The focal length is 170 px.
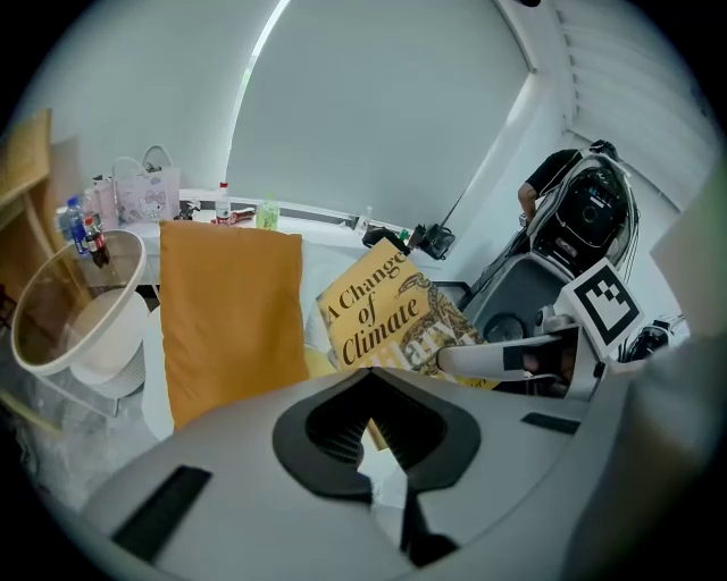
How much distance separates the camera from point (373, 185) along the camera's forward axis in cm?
97.7

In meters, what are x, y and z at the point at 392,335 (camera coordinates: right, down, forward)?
(0.029, 0.054, 0.194)

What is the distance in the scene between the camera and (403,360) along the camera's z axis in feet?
0.581

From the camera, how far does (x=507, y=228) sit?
1.652m

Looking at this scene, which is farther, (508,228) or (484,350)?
(508,228)

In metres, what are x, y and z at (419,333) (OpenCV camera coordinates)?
(0.057, 0.049, 0.181)

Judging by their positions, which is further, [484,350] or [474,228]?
[474,228]

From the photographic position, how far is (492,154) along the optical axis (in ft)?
3.500

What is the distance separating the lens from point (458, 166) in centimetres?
110.2

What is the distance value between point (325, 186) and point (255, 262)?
2.320 ft

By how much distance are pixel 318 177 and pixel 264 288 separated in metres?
0.739

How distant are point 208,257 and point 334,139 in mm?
812

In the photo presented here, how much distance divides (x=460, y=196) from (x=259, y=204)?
158.5cm

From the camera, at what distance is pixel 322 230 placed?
95.0 cm

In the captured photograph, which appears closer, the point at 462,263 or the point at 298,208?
the point at 298,208

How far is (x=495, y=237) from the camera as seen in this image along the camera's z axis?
1707 millimetres

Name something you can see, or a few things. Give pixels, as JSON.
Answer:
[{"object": "round tub", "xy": [74, 312]}]

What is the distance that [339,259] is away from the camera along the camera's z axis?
1.913 feet
